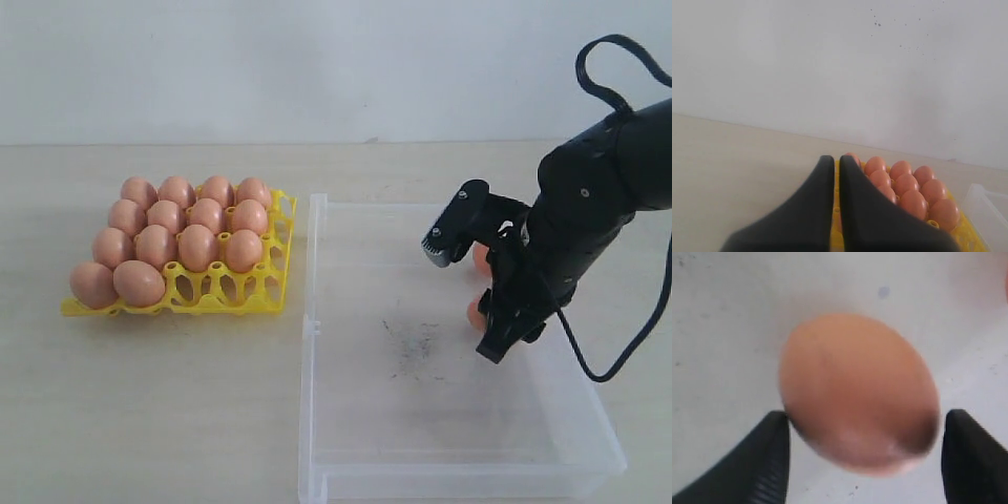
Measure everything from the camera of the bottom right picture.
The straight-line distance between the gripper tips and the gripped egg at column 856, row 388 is 0.9 in.
